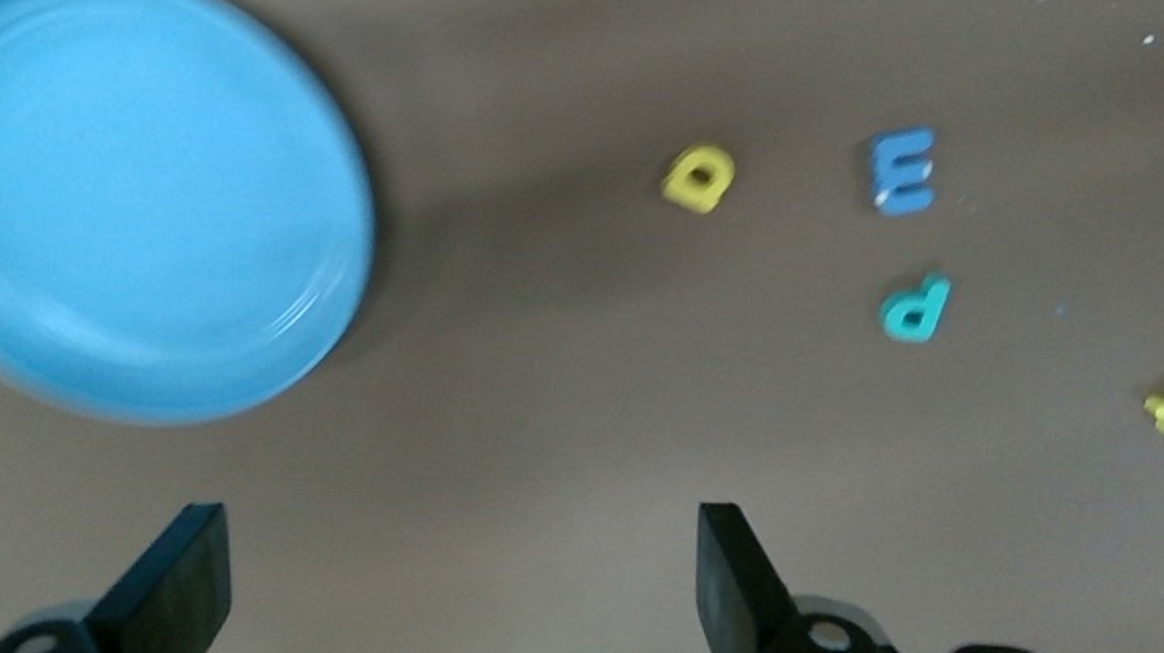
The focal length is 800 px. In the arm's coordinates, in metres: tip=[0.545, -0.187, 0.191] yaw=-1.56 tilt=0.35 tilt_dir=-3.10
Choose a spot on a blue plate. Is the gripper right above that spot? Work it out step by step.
Blue plate: at (113, 189)
Where the gripper would land: (483, 169)
Error right in the image ≈ -0.158 m
Error up in the image ≈ -0.001 m
Image right, in the arm's axes = (cos(yaw), sin(yaw)) = (cos(-1.56), sin(-1.56)) = (0.011, -1.000)
Image up, in the arm's axes = (-sin(yaw), cos(yaw)) = (1.000, 0.011)
Move = error right * image right + error up * image up = -0.158 * (0.011, -1.000) + (-0.001) * (1.000, 0.011) = (-0.003, 0.158) m
New position = tip + move = (0.545, -0.187) + (-0.003, 0.158) = (0.542, -0.029) m
Length of the move = sqrt((-0.003)^2 + 0.158^2) = 0.158 m
Lined up (within 0.02 m)? 0.158 >= 0.02, so no
